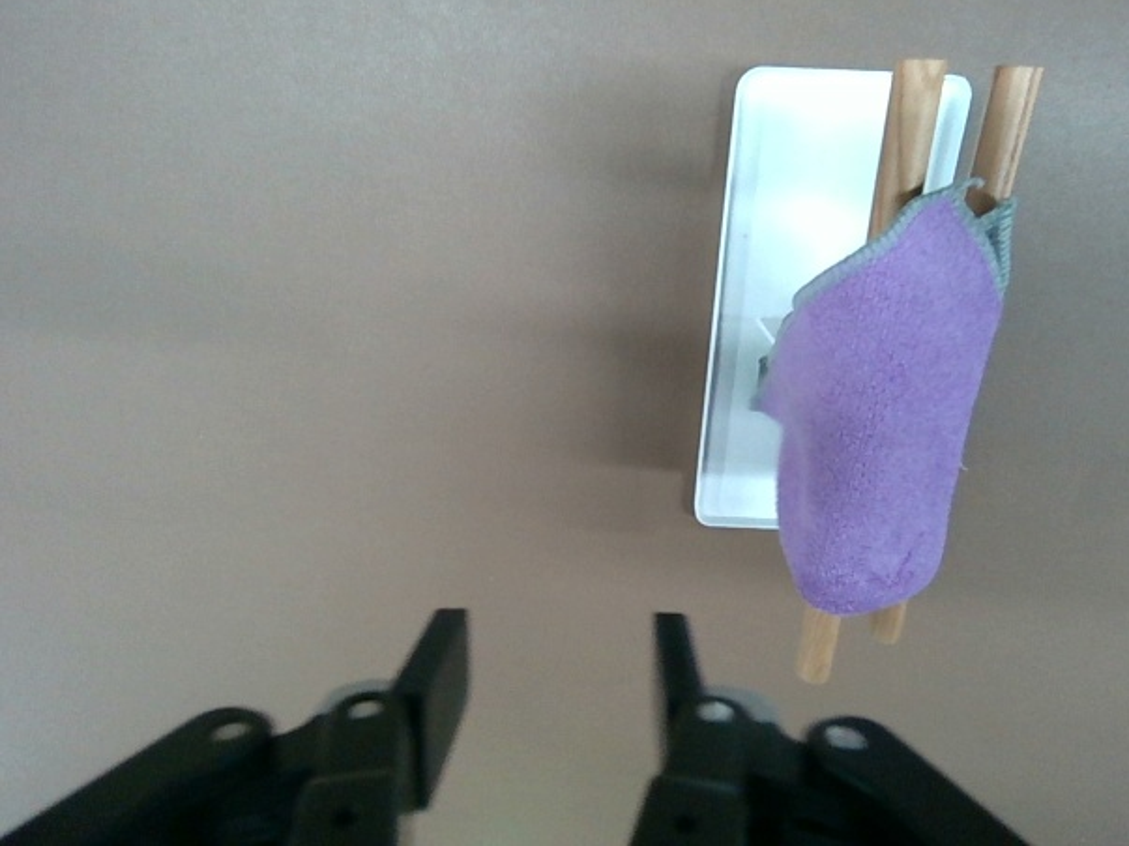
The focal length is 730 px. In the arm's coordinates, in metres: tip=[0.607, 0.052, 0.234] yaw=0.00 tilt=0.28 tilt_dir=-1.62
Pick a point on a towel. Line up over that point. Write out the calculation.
Towel: pixel (871, 382)
Spot straight below the gripper: (589, 359)
Gap right in the picture ≈ 0.101 m
Gap up in the picture ≈ 0.033 m (measured parallel to the ground, though from here the point appears below the landing spot)
Picture right, in the arm's axes = (cos(yaw), sin(yaw)) = (cos(0.00), sin(0.00)) = (1.000, 0.000)
Picture up, in the arm's axes = (-sin(yaw), cos(yaw)) = (0.000, 1.000)
Move = gap right · picture right + gap up · picture up = 0.101 · (1.000, 0.000) + 0.033 · (0.000, 1.000) = (0.101, 0.033) m
New position = tip + move = (0.607, 0.052) + (0.101, 0.033) = (0.708, 0.085) m
Distance to move = √(0.101² + 0.033²) = 0.106 m
Lined up before the move (within 0.02 m)? 0.106 ≥ 0.02, so no
